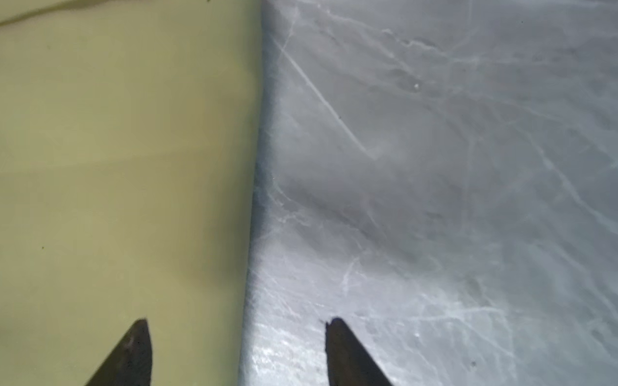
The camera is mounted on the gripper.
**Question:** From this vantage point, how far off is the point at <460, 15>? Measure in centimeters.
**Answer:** roughly 13.6 cm

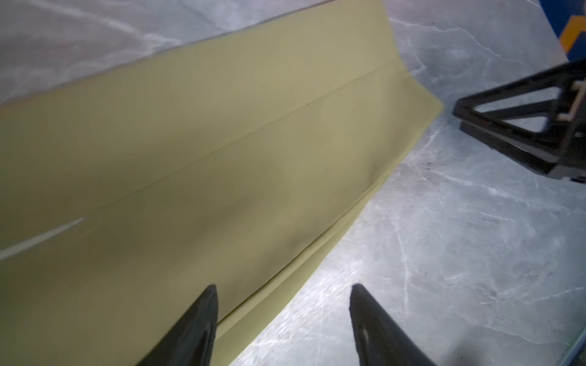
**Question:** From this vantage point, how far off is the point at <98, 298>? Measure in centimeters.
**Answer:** roughly 15.4 cm

